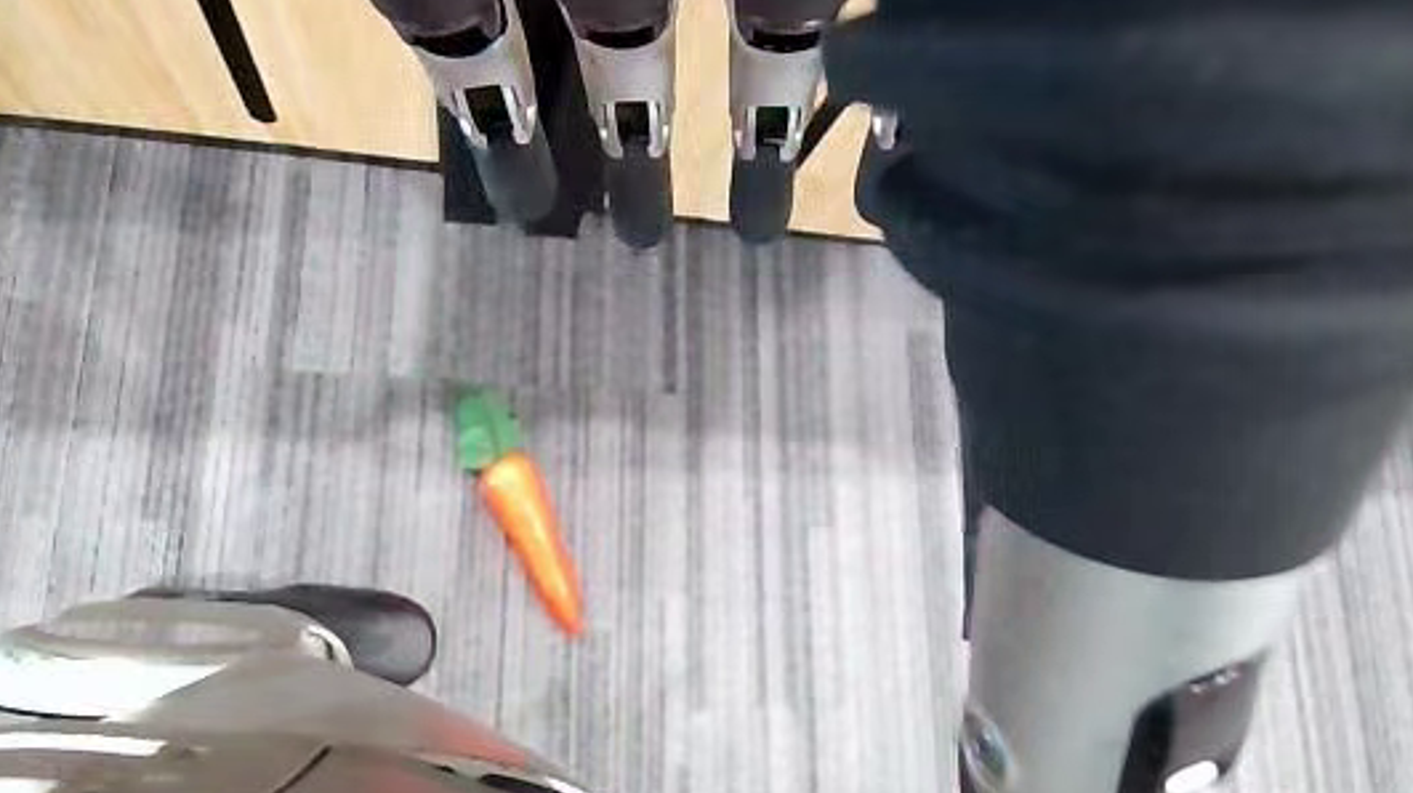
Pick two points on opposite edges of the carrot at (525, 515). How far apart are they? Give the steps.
Actual size ≈ 19.7 cm
Edges: (466, 398), (582, 629)
Apparent size = sqrt((582 - 466)^2 + (629 - 398)^2) = 258 px
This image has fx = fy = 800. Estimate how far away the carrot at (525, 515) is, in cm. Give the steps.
Distance = focal length * actual size / apparent size = 800 * 19.7 / 258 = 61.1 cm
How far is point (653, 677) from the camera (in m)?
0.621
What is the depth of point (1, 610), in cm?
51.0
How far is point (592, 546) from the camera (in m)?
0.625
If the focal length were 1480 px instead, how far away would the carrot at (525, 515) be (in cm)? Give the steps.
Distance = focal length * actual size / apparent size = 1480 * 19.7 / 258 = 113.0 cm
